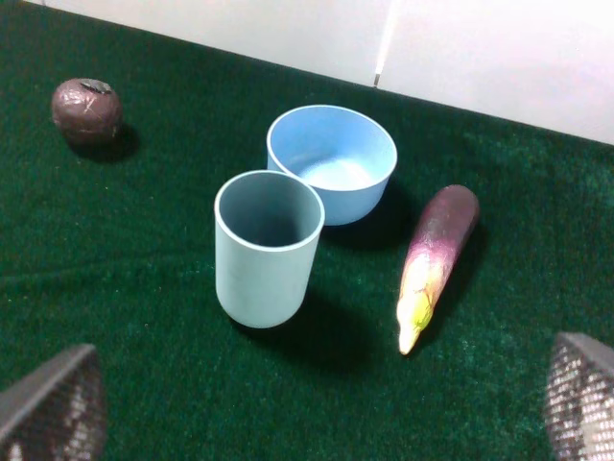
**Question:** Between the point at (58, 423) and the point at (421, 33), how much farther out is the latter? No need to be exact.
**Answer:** Roughly 551 millimetres.

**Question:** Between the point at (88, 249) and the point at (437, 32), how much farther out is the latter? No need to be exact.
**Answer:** Roughly 181 millimetres.

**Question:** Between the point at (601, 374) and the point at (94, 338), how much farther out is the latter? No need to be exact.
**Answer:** Roughly 318 millimetres.

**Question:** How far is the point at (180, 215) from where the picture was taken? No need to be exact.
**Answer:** About 500 millimetres.

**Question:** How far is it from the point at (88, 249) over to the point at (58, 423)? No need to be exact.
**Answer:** 390 millimetres

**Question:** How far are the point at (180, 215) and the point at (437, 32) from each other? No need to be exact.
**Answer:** Somewhere around 353 millimetres.

